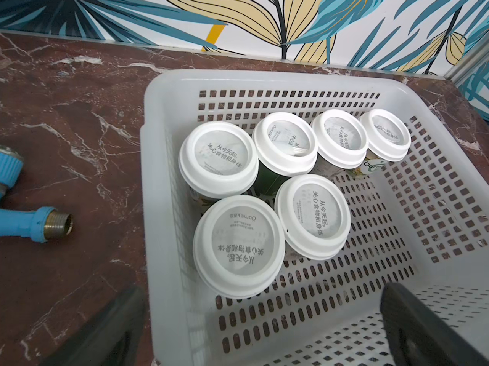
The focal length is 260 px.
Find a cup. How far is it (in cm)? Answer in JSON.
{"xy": [238, 246], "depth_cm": 19.7}
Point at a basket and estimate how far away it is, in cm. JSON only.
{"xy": [437, 238], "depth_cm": 32.2}
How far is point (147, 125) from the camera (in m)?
0.199
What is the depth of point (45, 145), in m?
0.270
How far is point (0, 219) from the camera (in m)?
0.207
